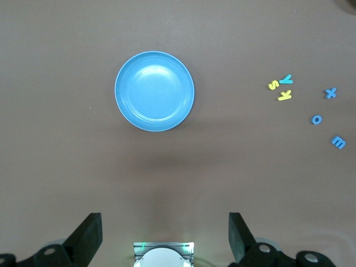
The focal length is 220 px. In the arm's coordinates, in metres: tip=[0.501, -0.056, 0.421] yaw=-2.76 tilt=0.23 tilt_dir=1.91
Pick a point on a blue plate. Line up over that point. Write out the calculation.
Blue plate: pixel (155, 90)
Where the gripper would land: (176, 109)
Gap right in the picture ≈ -0.054 m
Gap up in the picture ≈ 0.051 m
Picture right, in the arm's axes = (cos(yaw), sin(yaw)) = (cos(-2.76), sin(-2.76)) = (-0.928, -0.372)
Picture up, in the arm's axes = (-sin(yaw), cos(yaw)) = (0.372, -0.928)
Move = gap right × picture right + gap up × picture up = -0.054 × (-0.928, -0.372) + 0.051 × (0.372, -0.928) = (0.069, -0.027) m
Goal = tip + move = (0.501, -0.056) + (0.069, -0.027) = (0.570, -0.083) m
Distance to move = √(0.069² + (-0.027)²) = 0.074 m
Lined up before the move (within 0.02 m)? 0.074 ≥ 0.02, so no
